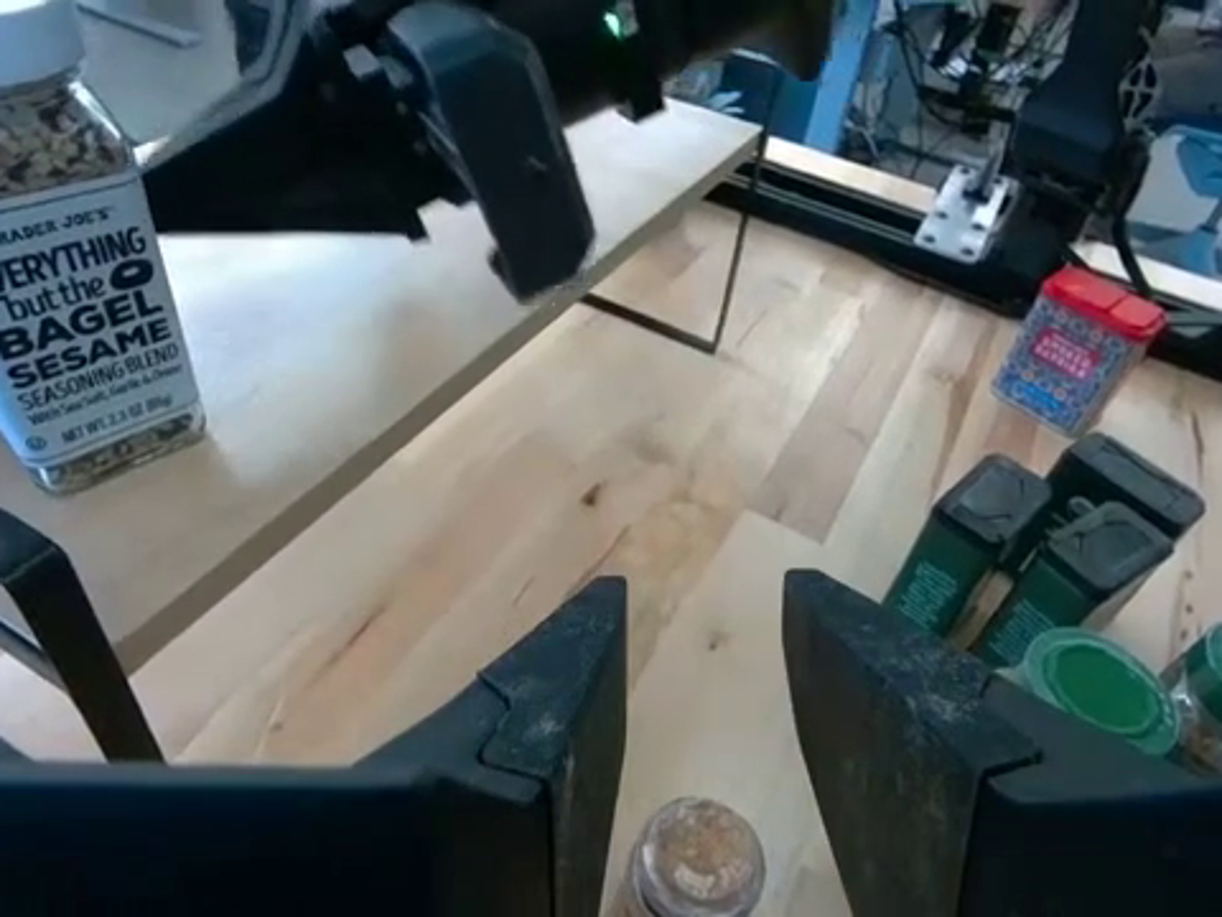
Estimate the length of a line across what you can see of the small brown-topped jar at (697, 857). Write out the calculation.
True span ≈ 4.1 cm
Endpoints: (630, 857), (765, 857)
Span in the image = 765 - 630 = 135 px
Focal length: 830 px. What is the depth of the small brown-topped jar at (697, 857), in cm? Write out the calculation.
Distance from the camera = focal length × true span / span in the image = 830 × 4.1 / 135 = 25.2 cm
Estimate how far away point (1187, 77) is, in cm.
162.3
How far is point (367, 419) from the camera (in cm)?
23.6
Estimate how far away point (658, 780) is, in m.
0.321
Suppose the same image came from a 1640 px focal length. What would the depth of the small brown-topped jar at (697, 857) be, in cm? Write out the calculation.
Distance from the camera = focal length × true span / span in the image = 1640 × 4.1 / 135 = 49.8 cm
